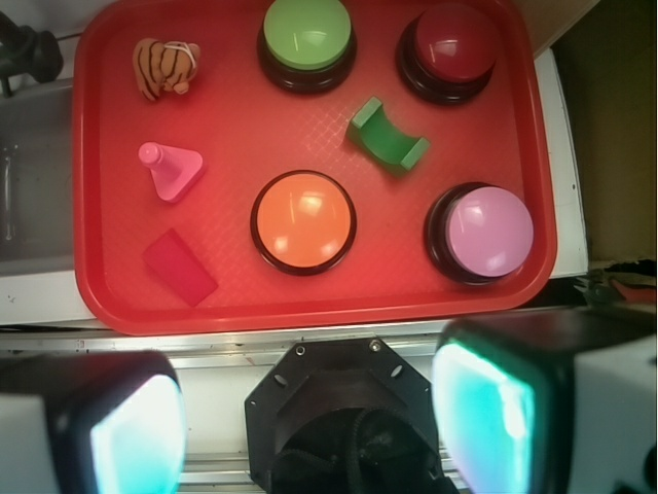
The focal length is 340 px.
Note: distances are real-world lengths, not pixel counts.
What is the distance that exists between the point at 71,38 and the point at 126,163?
141 mm

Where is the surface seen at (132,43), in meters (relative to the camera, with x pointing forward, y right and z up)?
(0.292, -0.164, 0.190)

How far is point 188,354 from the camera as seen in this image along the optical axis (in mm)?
283

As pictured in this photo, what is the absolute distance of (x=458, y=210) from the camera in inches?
10.29

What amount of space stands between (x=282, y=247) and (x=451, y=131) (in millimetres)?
182

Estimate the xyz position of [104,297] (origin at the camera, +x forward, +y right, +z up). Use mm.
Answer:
(278, -175, -39)

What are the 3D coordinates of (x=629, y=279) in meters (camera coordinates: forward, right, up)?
(0.274, 0.280, -0.024)

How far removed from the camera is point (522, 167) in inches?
11.57

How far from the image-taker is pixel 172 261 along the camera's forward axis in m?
0.272

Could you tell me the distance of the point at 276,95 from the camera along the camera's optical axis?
11.53 inches

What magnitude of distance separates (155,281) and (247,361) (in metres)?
0.103

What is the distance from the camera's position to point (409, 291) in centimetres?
28.8

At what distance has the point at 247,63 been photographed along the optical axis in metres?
0.294

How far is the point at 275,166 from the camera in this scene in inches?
11.43

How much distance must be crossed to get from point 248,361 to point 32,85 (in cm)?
33.0

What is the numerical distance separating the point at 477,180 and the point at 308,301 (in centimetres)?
18.1

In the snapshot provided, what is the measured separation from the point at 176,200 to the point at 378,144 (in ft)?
0.575

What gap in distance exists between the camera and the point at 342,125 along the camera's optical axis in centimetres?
29.3
